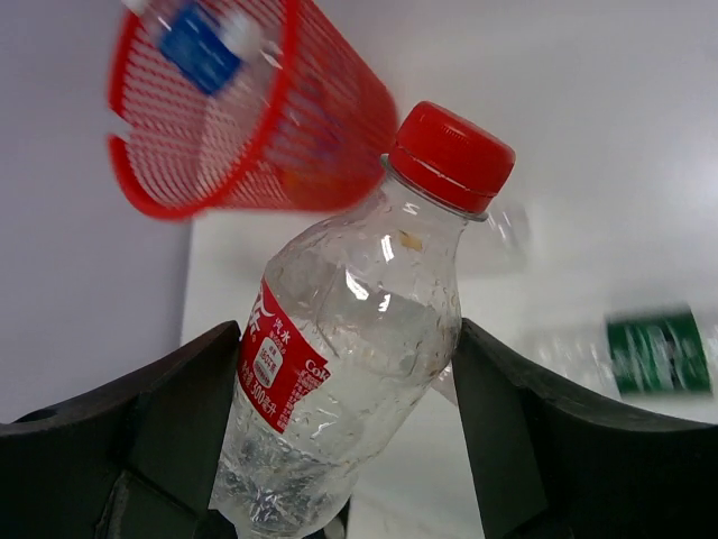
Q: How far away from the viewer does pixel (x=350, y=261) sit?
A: Depth: 11.8 centimetres.
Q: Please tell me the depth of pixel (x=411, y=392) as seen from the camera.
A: The depth is 12.3 centimetres.
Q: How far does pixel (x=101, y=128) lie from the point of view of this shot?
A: About 59.7 centimetres.
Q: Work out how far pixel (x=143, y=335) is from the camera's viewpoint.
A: Estimated at 68.0 centimetres.
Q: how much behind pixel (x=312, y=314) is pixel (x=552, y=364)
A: It's 27.6 centimetres farther away.
